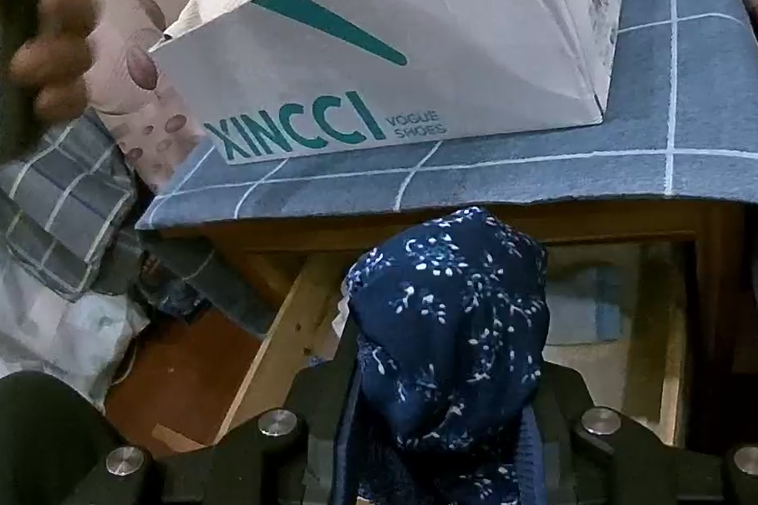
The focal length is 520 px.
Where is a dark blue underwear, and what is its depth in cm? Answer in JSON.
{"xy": [452, 336], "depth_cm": 8.5}
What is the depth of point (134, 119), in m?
0.808
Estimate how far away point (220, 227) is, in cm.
33.3
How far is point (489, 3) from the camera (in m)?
0.211
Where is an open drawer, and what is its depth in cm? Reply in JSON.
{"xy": [678, 369], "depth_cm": 28.4}
